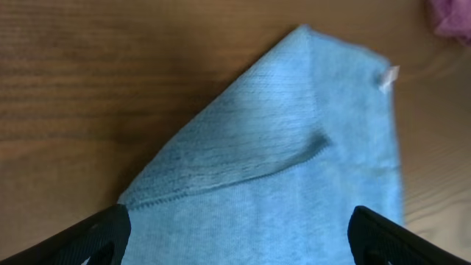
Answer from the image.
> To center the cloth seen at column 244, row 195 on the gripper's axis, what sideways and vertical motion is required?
0.7 cm right, then 7.0 cm down
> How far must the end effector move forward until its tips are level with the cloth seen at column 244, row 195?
9.5 cm
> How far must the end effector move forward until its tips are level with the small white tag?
23.5 cm
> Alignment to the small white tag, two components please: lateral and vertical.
19.7 cm right, then 0.3 cm up
